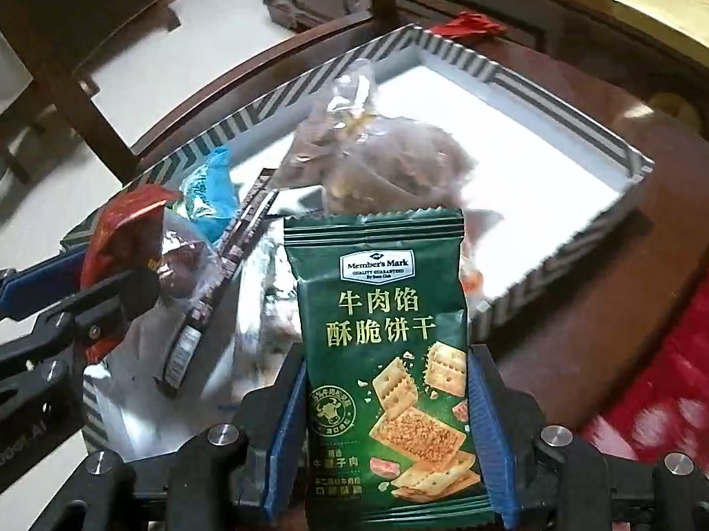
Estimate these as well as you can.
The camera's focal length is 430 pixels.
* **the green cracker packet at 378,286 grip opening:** 1.6 inches
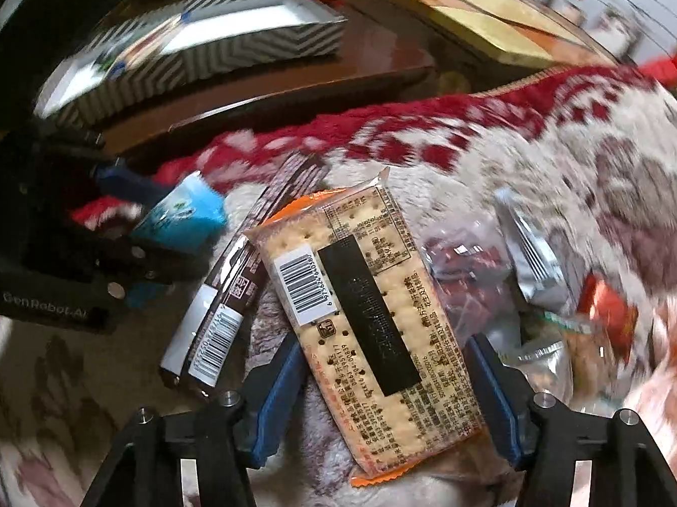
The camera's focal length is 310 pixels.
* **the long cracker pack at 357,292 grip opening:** 2.0 inches
